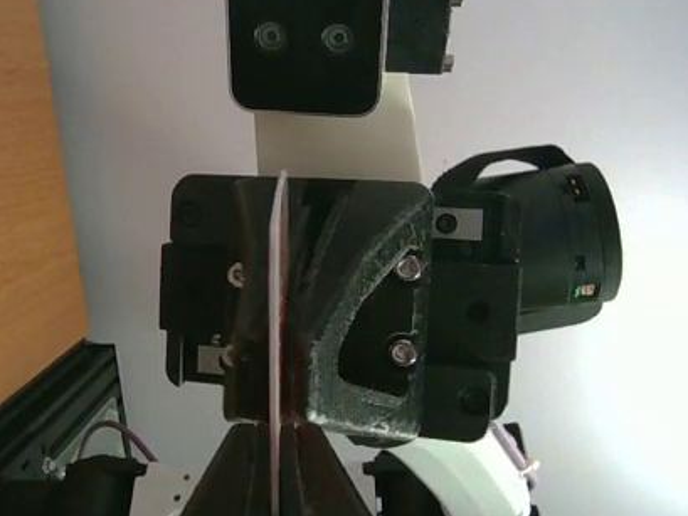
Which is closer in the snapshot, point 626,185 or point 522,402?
point 626,185

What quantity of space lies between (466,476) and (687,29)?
591 mm

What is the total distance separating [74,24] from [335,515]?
0.829 metres

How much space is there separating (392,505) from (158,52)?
1.869ft

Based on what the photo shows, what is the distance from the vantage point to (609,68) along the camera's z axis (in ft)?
2.509

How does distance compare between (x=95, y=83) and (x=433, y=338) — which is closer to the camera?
(x=433, y=338)

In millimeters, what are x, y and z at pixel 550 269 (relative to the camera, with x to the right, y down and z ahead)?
(76, 4, 256)

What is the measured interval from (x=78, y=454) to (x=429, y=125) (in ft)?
1.838

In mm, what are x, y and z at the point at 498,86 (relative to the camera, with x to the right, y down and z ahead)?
(176, -197, 771)

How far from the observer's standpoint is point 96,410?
0.793 meters

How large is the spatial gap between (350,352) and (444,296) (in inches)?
1.58

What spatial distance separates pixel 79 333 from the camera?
77.1 cm

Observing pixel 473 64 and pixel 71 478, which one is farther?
pixel 473 64

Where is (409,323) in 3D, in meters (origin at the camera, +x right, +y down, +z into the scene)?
(0.016, 0.016, 0.171)

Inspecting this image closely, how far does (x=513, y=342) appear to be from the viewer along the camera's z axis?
194 millimetres

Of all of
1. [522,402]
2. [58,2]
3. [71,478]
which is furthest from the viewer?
[522,402]

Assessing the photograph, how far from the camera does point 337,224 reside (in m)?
0.147

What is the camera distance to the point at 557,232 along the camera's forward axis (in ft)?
0.832

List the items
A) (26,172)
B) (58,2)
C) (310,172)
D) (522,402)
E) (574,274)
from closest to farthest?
(310,172) → (574,274) → (26,172) → (58,2) → (522,402)

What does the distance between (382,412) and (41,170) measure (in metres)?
0.657

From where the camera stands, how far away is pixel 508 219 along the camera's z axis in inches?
7.53

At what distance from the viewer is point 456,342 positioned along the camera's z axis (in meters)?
0.196

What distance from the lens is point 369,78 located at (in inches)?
7.02
